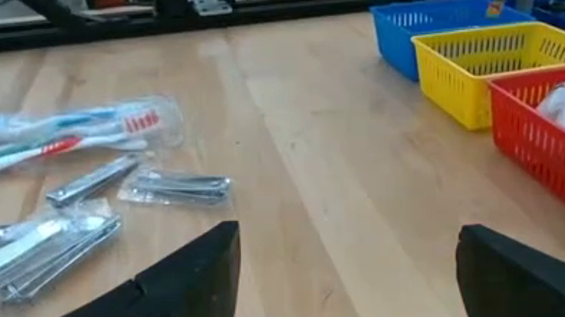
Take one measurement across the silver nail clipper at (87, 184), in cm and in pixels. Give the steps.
Actual size ~ 7.4 cm
Edge pixels: (50, 203), (138, 160)
Apparent size = sqrt((138 - 50)**2 + (203 - 160)**2) = 98 px
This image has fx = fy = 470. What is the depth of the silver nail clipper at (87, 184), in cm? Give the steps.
Distance = focal length * actual size / apparent size = 470 * 7.4 / 98 = 35.5 cm
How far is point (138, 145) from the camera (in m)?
0.392
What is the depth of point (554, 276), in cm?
7.6
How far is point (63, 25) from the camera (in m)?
0.623
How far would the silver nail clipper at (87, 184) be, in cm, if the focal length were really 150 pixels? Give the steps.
Distance = focal length * actual size / apparent size = 150 * 7.4 / 98 = 11.3 cm
